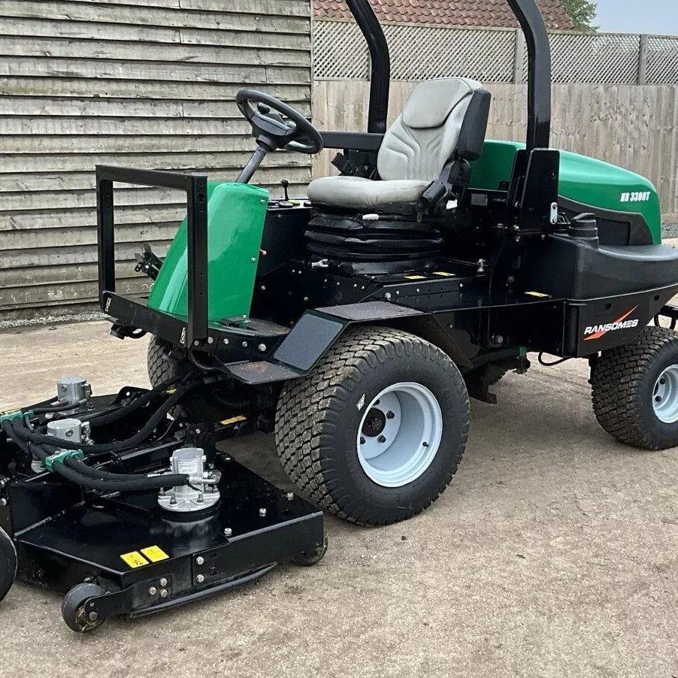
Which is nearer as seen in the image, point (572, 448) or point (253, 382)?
point (253, 382)

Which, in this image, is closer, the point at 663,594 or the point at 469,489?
the point at 663,594

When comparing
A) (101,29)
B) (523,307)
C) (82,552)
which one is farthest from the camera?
(101,29)

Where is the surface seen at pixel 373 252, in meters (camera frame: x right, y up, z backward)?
(0.14, 0.35, -3.81)

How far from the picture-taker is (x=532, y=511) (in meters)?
3.64

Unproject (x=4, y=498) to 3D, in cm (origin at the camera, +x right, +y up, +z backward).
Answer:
(-105, -50, -301)

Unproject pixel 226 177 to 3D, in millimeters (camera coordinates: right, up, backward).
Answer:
(-902, 1293, -7535)

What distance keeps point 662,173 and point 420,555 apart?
9.84 m

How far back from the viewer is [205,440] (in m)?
3.41

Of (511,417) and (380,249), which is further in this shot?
(511,417)

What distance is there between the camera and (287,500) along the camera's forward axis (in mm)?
3131

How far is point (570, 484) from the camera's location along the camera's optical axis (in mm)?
3910

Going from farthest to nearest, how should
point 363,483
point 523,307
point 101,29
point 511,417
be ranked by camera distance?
point 101,29
point 511,417
point 523,307
point 363,483

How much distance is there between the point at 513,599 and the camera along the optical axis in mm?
2976

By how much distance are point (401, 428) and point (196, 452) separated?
2.89 feet

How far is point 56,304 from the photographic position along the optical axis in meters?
7.08

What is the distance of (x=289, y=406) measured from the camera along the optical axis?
3344mm

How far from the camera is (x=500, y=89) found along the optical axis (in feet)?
34.8

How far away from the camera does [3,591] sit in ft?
9.17

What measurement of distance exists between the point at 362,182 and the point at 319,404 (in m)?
1.03

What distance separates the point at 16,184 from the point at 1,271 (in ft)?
2.10

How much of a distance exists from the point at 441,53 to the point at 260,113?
7371mm

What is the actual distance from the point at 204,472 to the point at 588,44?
10.2m
